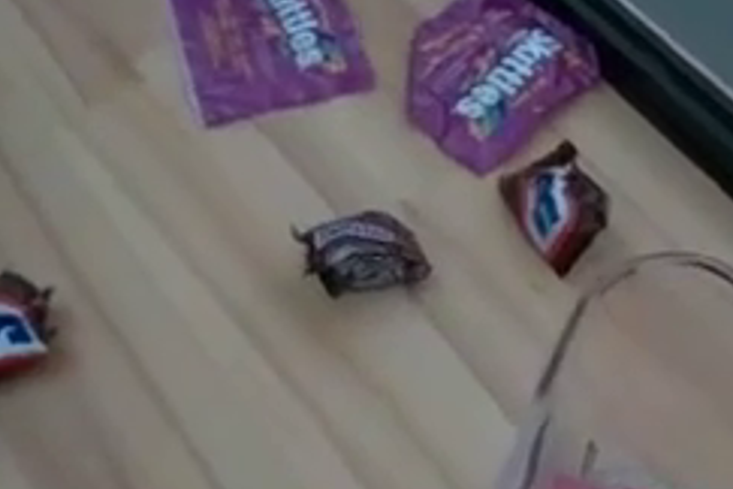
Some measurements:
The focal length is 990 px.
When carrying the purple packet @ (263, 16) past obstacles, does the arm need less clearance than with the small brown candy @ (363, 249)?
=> No
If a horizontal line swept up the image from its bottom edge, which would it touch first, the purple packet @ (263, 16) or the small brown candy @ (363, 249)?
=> The small brown candy
